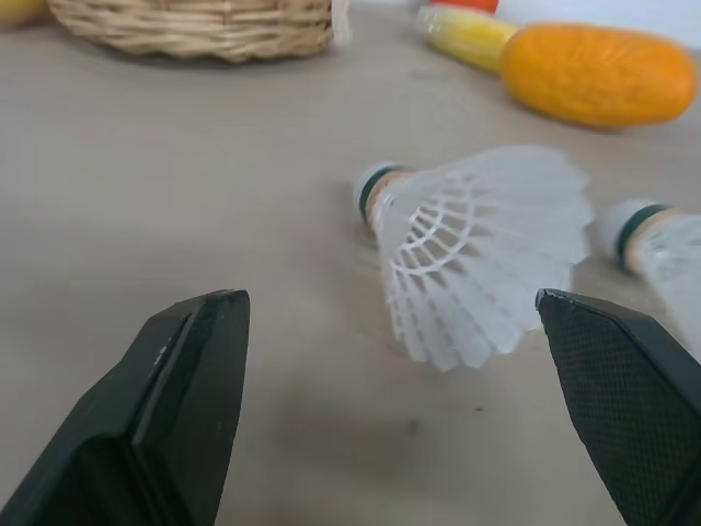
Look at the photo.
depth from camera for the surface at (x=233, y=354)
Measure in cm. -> 8.5 cm.
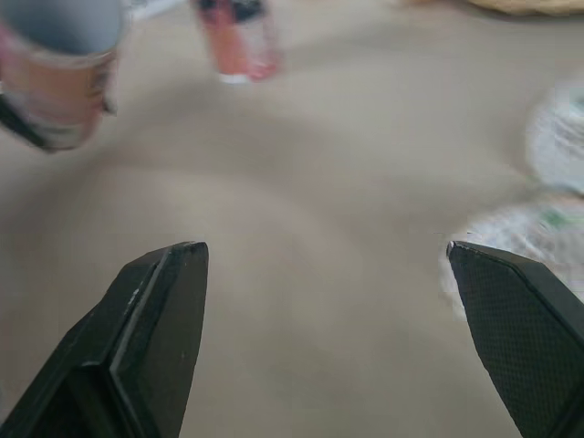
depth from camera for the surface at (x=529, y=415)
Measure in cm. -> 6.8 cm.
